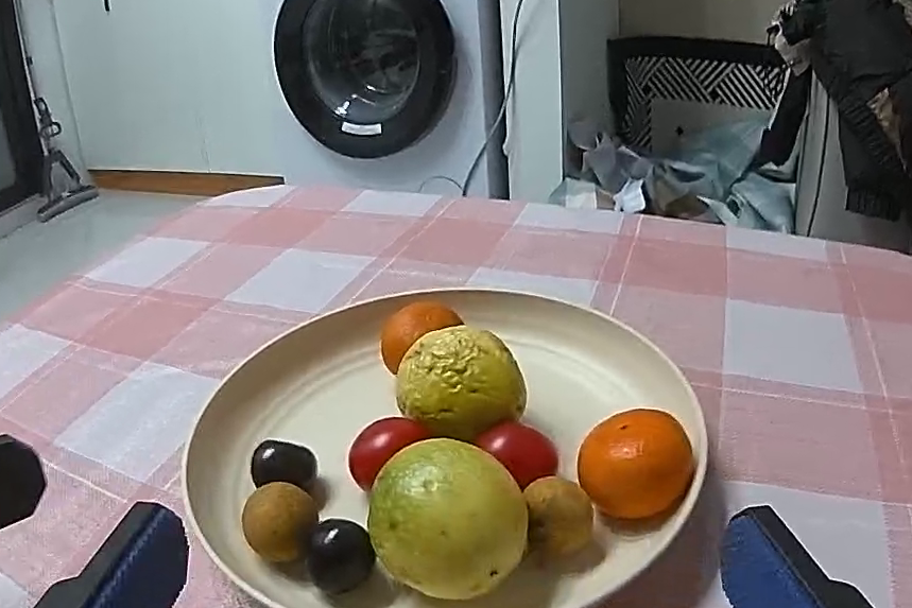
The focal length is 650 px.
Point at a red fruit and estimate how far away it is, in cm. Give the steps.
Pixel: (367, 440)
Endpoints: (351, 473), (412, 420)
Span in the image = √((412 − 351)² + (473 − 420)²) = 81 px
Physical span ≈ 2.8 cm
Distance = focal length × physical span ÷ span in the image = 650 × 2.8 ÷ 81 = 22.5 cm
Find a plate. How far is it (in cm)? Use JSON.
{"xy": [320, 383], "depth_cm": 29.8}
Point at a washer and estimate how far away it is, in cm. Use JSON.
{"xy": [379, 71], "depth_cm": 158.8}
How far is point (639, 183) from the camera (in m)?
1.342
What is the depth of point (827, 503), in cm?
21.2
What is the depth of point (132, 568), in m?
0.088
